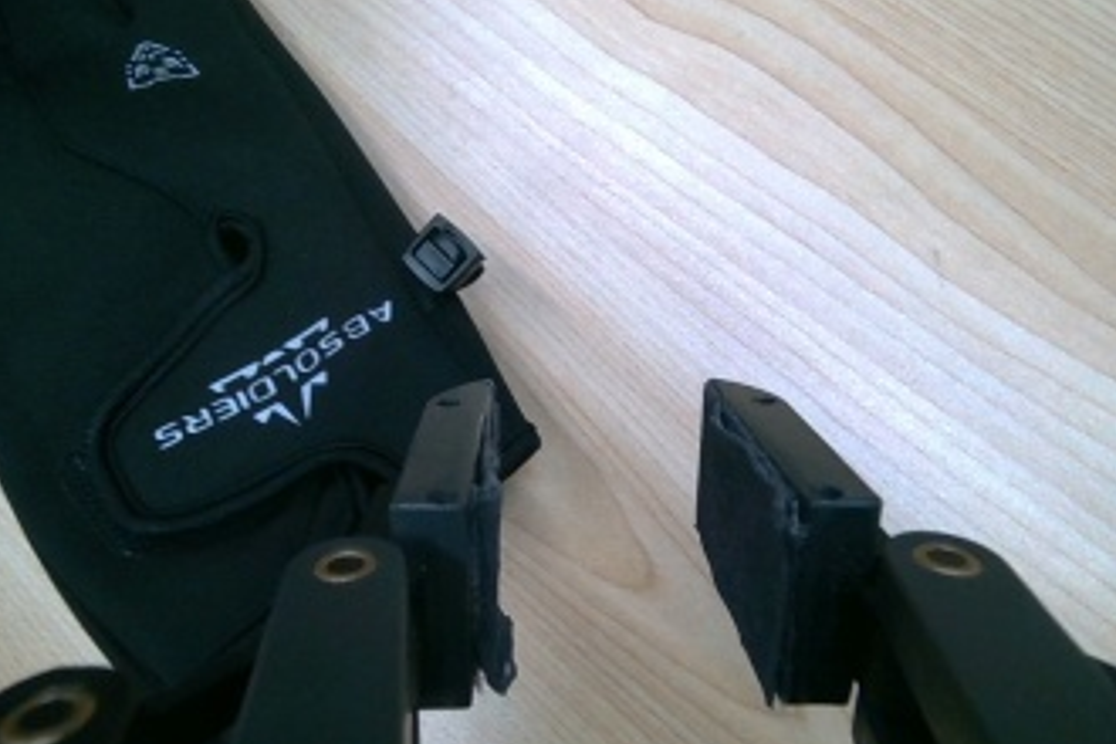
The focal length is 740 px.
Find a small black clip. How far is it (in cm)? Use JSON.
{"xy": [444, 258], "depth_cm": 15.2}
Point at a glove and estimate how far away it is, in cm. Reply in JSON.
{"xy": [113, 184], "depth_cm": 16.2}
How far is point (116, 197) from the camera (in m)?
0.161
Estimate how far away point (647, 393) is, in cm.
16.9
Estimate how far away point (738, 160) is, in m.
0.183
